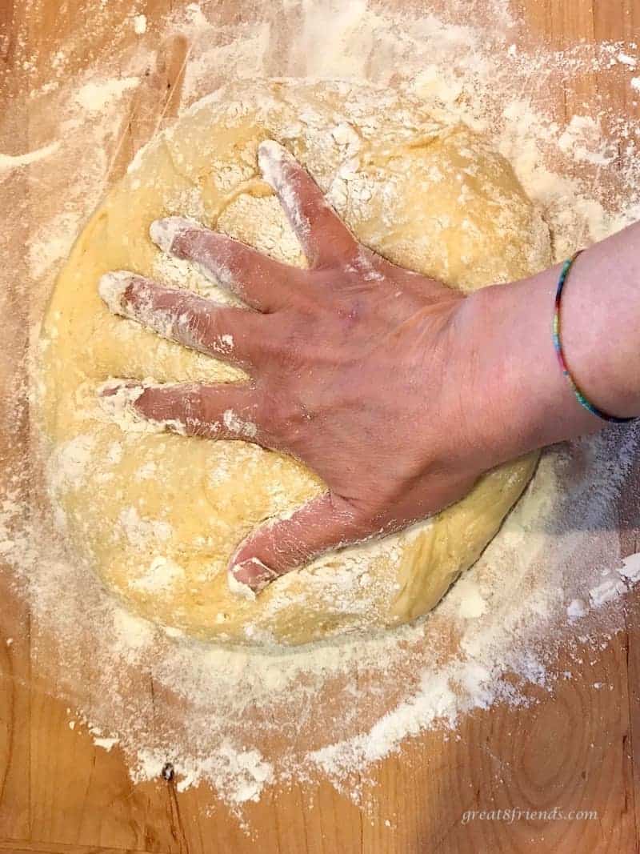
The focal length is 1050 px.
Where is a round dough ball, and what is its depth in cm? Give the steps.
Location: (243, 486)
Endpoints: (166, 623), (367, 89)
Size in the image = sqrt((367 - 166)**2 + (623 - 89)**2) = 571 px
Actual size ~ 26.0 cm
Depth = focal length * actual size / size in the image = 1050 * 26.0 / 571 = 47.8 cm
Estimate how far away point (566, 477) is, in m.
0.51
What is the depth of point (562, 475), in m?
0.51
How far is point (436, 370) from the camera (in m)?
0.41
